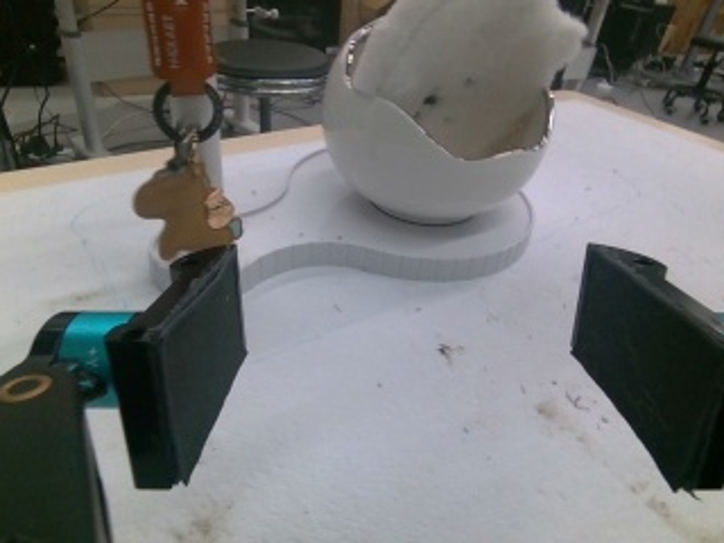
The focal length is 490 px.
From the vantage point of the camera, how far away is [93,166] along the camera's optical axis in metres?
0.352

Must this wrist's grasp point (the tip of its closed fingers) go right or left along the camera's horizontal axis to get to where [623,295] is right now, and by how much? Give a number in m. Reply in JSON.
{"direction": "right", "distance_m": 0.038}

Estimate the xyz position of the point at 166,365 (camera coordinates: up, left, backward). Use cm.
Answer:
(-1.4, 2.9, -7.2)

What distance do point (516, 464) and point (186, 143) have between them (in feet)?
0.630

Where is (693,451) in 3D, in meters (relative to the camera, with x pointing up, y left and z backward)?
(-0.027, -0.050, -0.073)

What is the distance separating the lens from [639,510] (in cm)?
17.8

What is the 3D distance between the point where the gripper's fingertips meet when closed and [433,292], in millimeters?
161

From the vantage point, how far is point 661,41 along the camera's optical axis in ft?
11.727

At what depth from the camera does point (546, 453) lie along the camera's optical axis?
0.634ft

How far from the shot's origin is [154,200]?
0.724ft

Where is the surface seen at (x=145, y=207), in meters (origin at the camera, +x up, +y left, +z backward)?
(0.029, 0.097, -0.222)

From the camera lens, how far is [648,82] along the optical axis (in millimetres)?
3524

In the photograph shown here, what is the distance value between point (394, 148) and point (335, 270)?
0.246 feet

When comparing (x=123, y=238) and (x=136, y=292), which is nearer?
(x=136, y=292)

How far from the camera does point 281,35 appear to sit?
7.342 ft

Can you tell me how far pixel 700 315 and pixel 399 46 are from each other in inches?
8.01

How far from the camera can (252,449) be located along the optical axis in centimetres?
18.1

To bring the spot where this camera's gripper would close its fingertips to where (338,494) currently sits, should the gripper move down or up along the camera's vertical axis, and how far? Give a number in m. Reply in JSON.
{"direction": "down", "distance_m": 0.070}

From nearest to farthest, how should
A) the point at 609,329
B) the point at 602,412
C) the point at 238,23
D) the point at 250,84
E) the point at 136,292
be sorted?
1. the point at 609,329
2. the point at 602,412
3. the point at 136,292
4. the point at 250,84
5. the point at 238,23

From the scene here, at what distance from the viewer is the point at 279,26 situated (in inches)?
88.43

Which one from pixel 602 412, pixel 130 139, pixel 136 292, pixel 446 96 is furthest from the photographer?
pixel 130 139

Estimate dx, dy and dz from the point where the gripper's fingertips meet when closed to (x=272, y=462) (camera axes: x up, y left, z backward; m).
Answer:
(-0.062, 0.043, -0.064)

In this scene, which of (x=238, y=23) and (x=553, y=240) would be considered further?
(x=238, y=23)

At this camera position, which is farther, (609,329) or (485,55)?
(485,55)

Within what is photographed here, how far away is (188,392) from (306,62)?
1.156m

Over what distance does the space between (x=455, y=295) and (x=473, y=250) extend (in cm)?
3.4

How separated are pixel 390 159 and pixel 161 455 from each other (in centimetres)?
20.9
